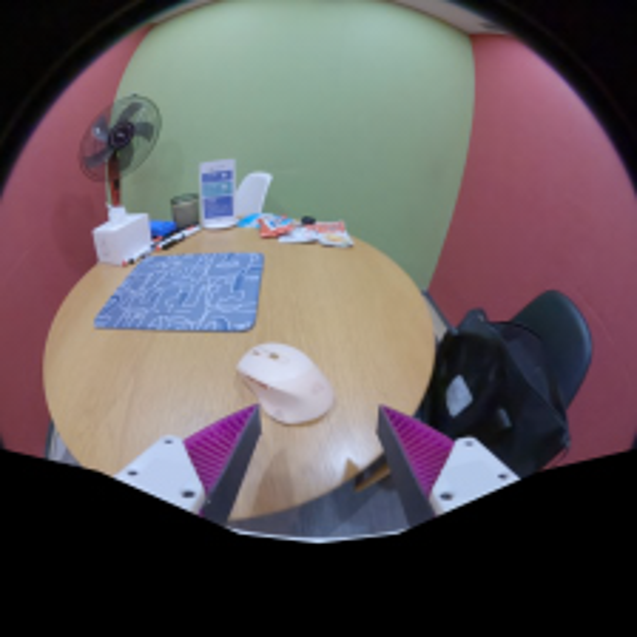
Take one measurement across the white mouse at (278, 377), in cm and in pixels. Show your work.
True size: about 9.8 cm
Opposite edges: (252, 351), (319, 417)
Size in pixels = sqrt((319 - 252)^2 + (417 - 351)^2) = 94 px
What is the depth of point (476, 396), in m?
0.398
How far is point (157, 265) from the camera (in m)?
0.446
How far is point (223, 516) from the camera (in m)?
0.073
